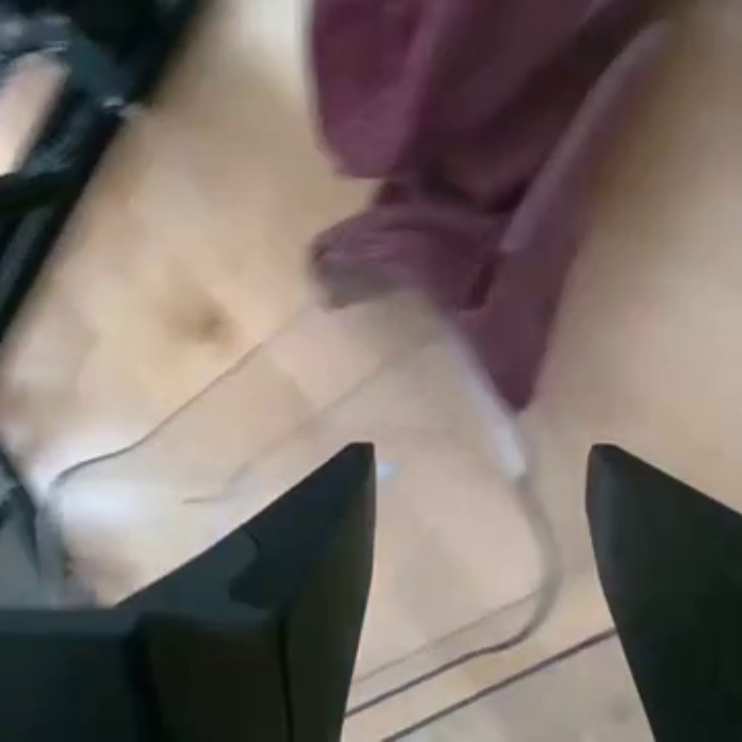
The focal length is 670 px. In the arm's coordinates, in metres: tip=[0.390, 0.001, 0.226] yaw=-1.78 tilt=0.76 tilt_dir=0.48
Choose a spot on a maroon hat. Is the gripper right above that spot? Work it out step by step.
Maroon hat: at (468, 124)
Where the gripper would land: (715, 503)
Error right in the picture ≈ -0.064 m
Error up in the picture ≈ 0.148 m
Picture right, in the arm's axes = (cos(yaw), sin(yaw)) = (cos(-1.78), sin(-1.78)) = (-0.208, -0.978)
Picture up, in the arm's axes = (-sin(yaw), cos(yaw)) = (0.978, -0.208)
Move = error right · picture right + error up · picture up = -0.064 · (-0.208, -0.978) + 0.148 · (0.978, -0.208) = (0.158, 0.032) m
Target = tip + move = (0.390, 0.001) + (0.158, 0.032) = (0.548, 0.033) m
Length of the move = √(0.158² + 0.032²) = 0.161 m
Lined up (within 0.02 m)? 0.161 ≥ 0.02, so no
